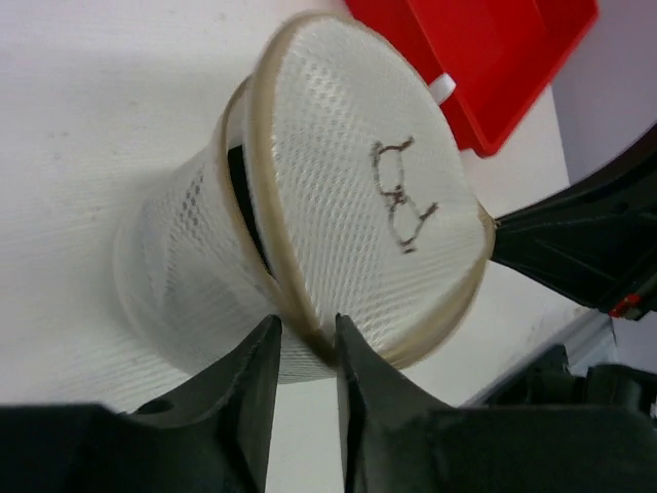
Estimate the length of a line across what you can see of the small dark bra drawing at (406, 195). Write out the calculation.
Actual span ≈ 4.3 cm
Edge pixels: (390, 145), (419, 234)
Apparent span = sqrt((419 - 390)^2 + (234 - 145)^2) = 94 px
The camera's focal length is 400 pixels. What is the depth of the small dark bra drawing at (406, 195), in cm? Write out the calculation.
Depth = focal length * actual span / apparent span = 400 * 4.3 / 94 = 18.3 cm
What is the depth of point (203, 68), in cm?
32.4
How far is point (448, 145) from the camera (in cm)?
21.4
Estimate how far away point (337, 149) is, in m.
0.157
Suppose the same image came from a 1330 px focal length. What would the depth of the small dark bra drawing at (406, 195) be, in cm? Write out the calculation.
Depth = focal length * actual span / apparent span = 1330 * 4.3 / 94 = 60.8 cm
